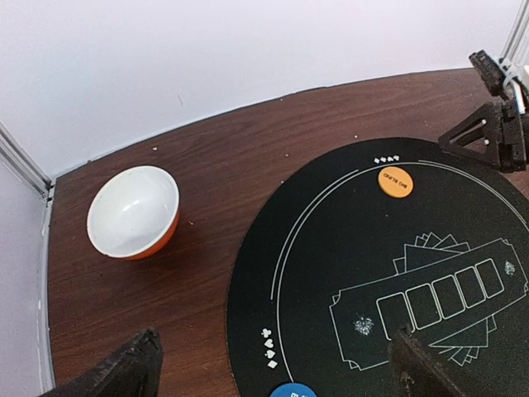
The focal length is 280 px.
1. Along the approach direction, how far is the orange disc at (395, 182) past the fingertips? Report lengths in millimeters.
approx. 265 millimeters
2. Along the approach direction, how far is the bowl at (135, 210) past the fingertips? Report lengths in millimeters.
approx. 221 millimeters
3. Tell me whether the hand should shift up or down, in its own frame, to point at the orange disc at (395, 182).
down
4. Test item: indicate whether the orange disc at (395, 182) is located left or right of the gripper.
right
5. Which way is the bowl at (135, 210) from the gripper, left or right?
left
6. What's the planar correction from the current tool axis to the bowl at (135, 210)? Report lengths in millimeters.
left: 175 millimeters, down: 51 millimeters
